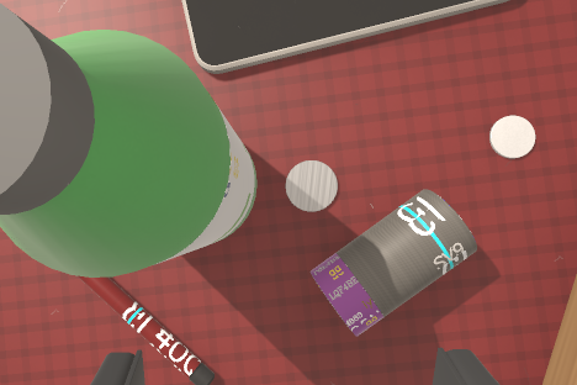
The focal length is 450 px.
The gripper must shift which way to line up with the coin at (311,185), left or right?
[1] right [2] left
1
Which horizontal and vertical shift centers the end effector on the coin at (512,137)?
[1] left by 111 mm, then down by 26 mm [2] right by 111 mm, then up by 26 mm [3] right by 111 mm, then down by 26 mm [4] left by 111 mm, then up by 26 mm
2
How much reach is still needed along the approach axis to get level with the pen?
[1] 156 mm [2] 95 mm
2
